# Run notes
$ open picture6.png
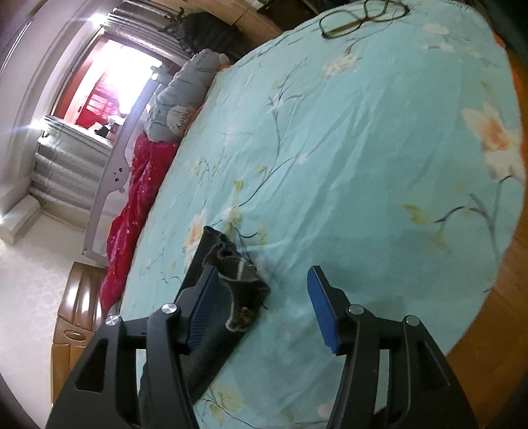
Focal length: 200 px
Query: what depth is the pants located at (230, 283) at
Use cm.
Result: I'd say 15.3 cm.
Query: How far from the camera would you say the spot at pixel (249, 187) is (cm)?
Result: I'd say 23.5 cm.
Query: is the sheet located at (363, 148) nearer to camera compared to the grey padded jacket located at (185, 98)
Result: yes
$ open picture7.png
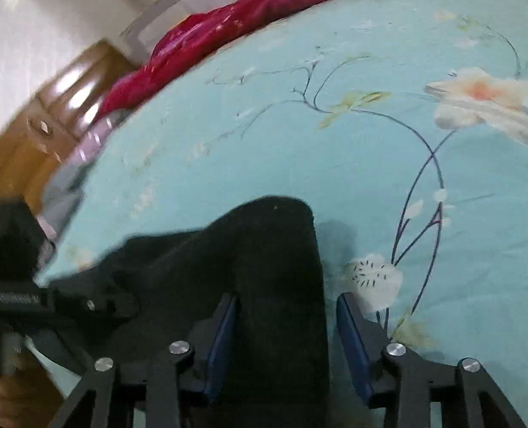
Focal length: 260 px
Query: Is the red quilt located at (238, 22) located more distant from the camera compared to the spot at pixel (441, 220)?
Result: yes
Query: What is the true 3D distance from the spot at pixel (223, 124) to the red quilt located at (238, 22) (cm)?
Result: About 66.1 cm, straight-line.
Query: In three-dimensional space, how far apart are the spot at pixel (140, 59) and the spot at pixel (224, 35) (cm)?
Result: 128.0 cm
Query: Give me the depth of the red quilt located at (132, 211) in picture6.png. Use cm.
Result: About 95.5 cm.
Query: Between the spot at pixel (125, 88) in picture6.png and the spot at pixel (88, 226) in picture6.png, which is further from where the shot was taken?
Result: The more distant is the spot at pixel (125, 88) in picture6.png.
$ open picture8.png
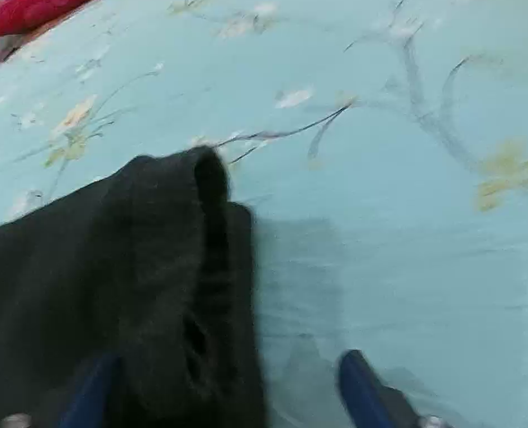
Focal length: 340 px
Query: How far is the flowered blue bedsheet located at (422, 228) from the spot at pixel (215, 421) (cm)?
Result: approx 14.0 cm
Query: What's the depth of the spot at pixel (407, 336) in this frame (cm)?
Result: Looks like 14.6 cm.
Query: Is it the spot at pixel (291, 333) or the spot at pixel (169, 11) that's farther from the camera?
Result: The spot at pixel (169, 11) is the farther one.
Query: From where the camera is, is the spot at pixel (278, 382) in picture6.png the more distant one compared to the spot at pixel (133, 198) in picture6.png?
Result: no
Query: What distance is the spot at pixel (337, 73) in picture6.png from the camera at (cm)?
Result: That's 17.9 cm.
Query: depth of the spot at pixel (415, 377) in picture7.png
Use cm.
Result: 5.5 cm, roughly.
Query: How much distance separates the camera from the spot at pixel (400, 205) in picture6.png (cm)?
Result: 10.5 cm, roughly.
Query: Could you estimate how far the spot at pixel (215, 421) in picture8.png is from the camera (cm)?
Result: Approximately 12.6 cm.
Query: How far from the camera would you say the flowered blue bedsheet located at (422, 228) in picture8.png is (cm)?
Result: The depth is 17.0 cm.
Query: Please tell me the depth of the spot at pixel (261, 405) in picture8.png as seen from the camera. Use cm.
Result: Maybe 13.6 cm.
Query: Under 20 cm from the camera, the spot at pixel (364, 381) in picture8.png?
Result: yes
